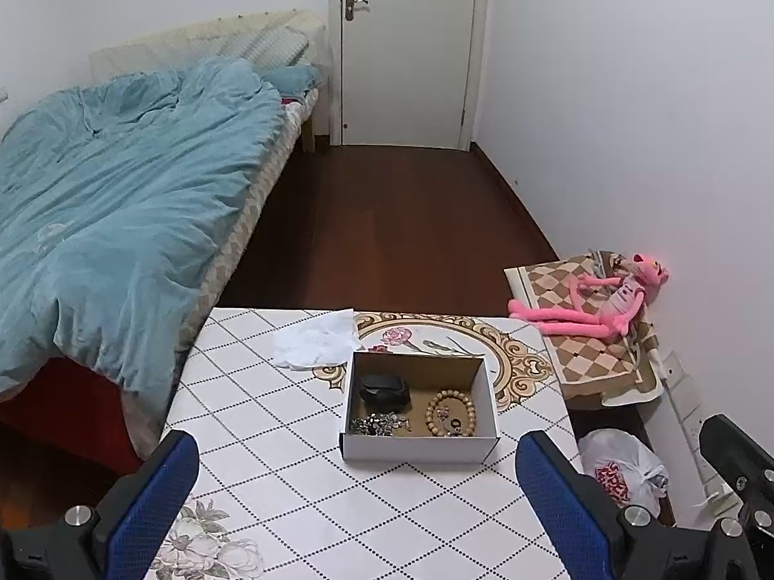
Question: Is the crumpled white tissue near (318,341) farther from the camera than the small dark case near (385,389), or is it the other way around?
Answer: crumpled white tissue

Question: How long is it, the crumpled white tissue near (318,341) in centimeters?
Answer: 13.3

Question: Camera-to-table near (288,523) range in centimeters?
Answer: 40.1

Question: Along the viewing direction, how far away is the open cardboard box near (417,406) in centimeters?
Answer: 51.7

